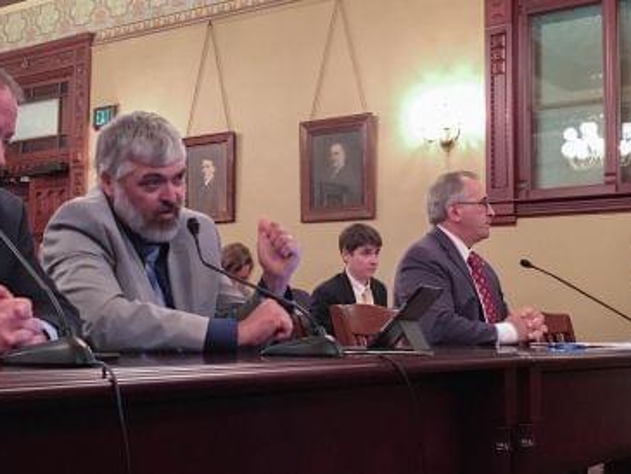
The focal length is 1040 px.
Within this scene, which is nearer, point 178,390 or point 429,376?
point 178,390

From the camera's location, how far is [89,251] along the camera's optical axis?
2.28 m

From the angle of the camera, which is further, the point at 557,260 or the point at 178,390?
the point at 557,260

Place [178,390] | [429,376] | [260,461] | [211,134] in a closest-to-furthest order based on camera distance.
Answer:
1. [178,390]
2. [260,461]
3. [429,376]
4. [211,134]

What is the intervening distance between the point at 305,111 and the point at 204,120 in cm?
96

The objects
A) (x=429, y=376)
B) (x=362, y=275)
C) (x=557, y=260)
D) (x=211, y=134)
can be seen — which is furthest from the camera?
(x=211, y=134)

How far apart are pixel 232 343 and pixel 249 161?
234 inches

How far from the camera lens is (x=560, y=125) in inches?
264

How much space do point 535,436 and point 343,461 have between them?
61 cm

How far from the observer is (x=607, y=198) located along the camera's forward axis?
253 inches

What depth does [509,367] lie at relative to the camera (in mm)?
2041

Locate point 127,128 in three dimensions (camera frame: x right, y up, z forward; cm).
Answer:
(-43, 25, 238)

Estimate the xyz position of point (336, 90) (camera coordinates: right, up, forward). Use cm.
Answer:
(15, 106, 760)

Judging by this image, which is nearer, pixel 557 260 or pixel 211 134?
pixel 557 260

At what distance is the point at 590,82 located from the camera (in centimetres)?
664

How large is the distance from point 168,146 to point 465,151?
4.80 meters

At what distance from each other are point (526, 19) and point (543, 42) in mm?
184

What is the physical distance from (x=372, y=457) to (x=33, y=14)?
8.42m

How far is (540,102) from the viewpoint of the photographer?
6809 mm

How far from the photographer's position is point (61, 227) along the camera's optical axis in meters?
2.34

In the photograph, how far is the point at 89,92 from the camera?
8959mm

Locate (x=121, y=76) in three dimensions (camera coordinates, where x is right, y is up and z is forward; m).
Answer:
(-1.65, 1.36, 8.81)

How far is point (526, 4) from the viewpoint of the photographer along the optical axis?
22.4ft
